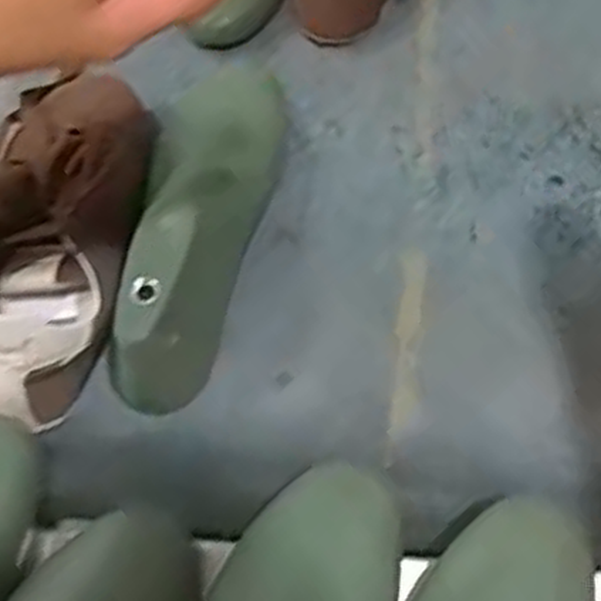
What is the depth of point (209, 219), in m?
0.53
